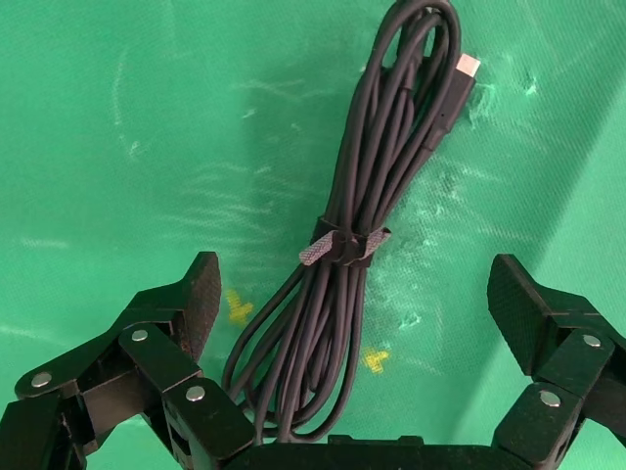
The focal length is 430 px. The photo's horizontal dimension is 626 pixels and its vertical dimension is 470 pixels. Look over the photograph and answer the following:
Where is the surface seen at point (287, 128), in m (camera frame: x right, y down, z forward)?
(-0.010, -0.041, 0.165)

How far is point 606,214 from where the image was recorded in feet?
0.542

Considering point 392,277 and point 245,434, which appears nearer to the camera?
point 245,434

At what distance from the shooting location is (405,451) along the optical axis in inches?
2.76

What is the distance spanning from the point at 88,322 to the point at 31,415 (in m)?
0.105

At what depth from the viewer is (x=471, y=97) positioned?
0.159 meters

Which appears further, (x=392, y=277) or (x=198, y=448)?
(x=392, y=277)

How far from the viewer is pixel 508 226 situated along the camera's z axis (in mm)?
168

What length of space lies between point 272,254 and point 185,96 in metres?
0.069

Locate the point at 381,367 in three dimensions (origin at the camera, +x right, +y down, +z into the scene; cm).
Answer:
(3.0, 5.7, 18.1)

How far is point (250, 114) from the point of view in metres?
0.165

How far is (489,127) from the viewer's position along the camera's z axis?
16.1cm

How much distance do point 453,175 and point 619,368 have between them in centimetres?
8.8

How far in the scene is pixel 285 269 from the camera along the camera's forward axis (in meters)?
0.175

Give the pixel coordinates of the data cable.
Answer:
(360, 236)

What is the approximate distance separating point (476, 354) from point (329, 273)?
0.079m

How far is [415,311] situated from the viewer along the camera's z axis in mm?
176
